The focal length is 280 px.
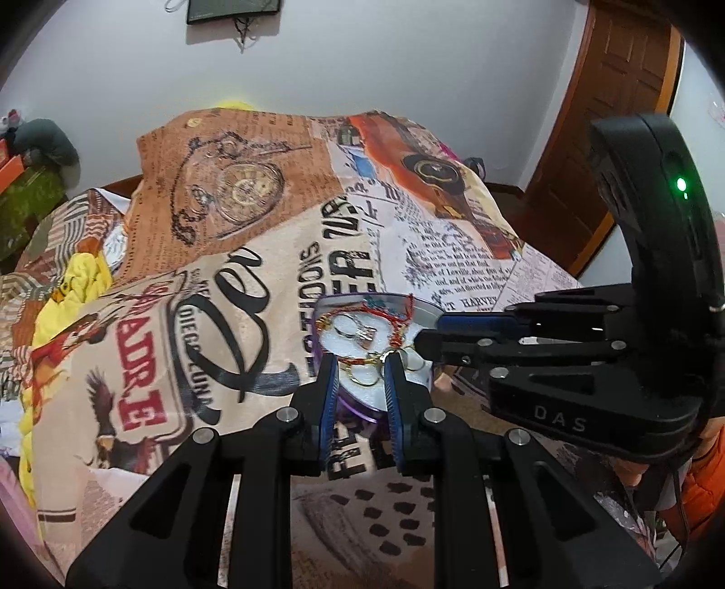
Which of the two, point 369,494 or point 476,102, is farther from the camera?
point 476,102

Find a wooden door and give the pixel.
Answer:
[611, 113]

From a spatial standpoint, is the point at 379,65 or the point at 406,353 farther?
the point at 379,65

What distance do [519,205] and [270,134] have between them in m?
2.00

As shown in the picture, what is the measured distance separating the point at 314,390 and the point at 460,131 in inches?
70.83

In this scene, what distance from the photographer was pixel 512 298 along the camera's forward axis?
10.27 inches

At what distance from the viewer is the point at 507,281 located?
28.1cm

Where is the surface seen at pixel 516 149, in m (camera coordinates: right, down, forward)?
(1.139, -1.058, 1.634)

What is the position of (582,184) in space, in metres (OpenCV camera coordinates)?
(1.469, -0.719, 1.325)

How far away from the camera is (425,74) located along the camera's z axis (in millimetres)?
1099

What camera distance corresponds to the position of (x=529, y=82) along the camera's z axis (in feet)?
3.90

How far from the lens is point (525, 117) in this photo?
1417 mm

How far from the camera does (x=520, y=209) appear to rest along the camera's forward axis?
5.951 feet

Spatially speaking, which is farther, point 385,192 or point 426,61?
point 426,61

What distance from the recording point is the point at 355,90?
3.610ft

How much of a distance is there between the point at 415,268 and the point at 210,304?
19.1 centimetres

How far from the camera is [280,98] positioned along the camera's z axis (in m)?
1.02

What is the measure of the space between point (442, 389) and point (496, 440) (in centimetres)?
12.0
